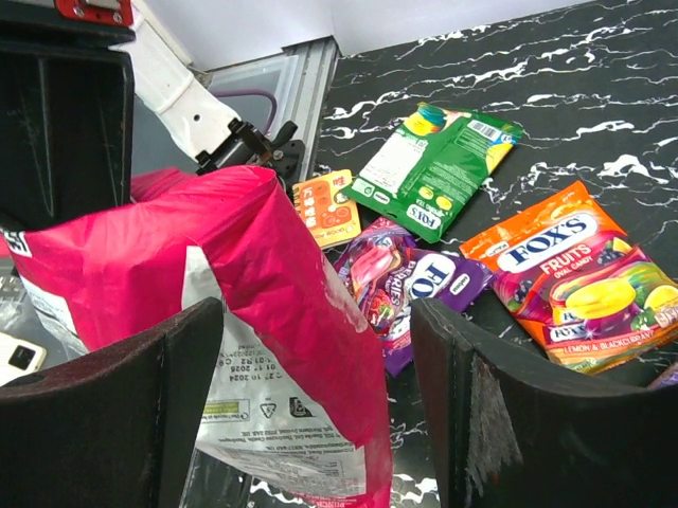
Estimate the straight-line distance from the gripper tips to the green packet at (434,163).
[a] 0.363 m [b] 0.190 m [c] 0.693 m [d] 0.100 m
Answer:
[a] 0.363 m
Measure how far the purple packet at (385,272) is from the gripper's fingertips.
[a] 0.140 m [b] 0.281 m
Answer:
[b] 0.281 m
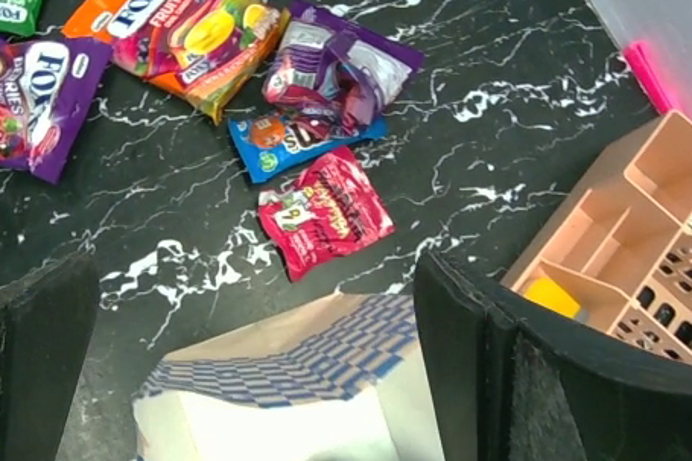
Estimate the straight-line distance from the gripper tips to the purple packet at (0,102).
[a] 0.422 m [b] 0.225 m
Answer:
[a] 0.422 m
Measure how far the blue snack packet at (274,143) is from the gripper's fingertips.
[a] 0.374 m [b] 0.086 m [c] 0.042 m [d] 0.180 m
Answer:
[a] 0.374 m
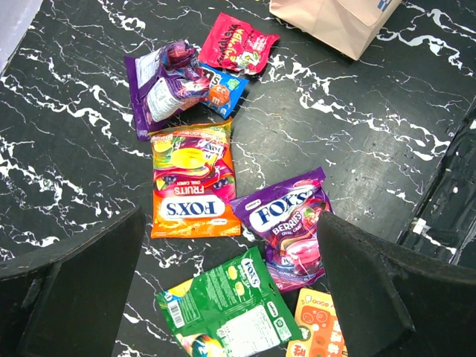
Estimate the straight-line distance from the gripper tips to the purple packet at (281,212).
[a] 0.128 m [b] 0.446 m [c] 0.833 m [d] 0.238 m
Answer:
[d] 0.238 m
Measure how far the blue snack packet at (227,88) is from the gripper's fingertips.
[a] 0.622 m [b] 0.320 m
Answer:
[b] 0.320 m
